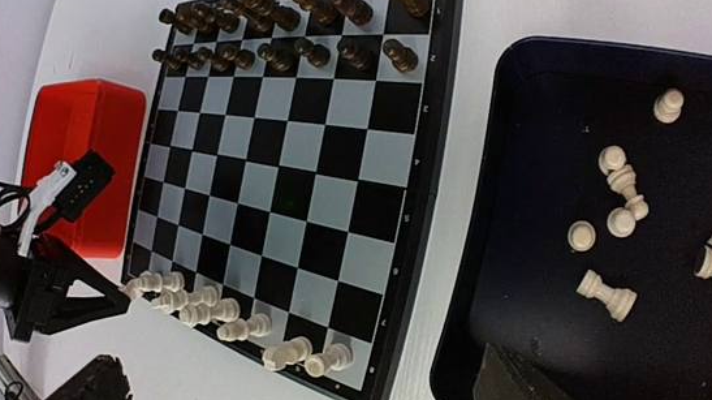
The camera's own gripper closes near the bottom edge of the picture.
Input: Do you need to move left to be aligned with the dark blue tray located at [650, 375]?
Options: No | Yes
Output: No
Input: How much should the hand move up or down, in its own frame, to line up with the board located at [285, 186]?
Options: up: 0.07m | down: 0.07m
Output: down: 0.07m
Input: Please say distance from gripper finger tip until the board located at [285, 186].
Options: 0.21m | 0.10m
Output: 0.21m
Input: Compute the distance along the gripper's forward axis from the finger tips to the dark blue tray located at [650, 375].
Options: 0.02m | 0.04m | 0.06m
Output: 0.04m
